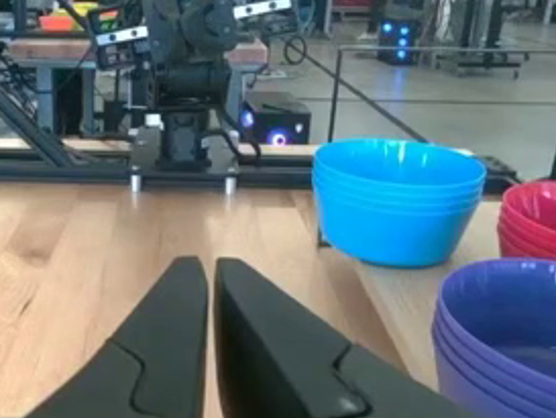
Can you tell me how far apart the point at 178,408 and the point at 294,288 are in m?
0.49

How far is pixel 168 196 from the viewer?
0.74 metres

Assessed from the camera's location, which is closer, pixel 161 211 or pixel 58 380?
pixel 58 380

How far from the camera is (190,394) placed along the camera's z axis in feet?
0.21

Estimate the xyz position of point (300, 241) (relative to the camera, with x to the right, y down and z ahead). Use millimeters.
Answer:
(17, 30, 642)

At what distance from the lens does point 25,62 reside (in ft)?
6.16

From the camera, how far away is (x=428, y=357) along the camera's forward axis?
463 mm

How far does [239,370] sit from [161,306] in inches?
0.56

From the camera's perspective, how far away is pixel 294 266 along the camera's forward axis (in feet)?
1.93

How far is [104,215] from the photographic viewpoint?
0.68 meters

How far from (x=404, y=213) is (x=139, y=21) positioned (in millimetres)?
299

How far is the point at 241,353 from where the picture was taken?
0.09 metres

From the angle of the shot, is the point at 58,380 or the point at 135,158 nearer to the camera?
the point at 58,380

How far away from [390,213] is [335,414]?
457mm

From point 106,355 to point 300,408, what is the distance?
0.068 feet

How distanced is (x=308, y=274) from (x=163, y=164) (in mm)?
274

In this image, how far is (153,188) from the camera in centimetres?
76.1

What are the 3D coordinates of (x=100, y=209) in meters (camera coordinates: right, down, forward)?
(-0.190, 0.000, 0.688)

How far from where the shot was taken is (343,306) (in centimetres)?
52.6

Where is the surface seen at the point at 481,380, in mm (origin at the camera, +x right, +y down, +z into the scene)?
(88, 76, 321)
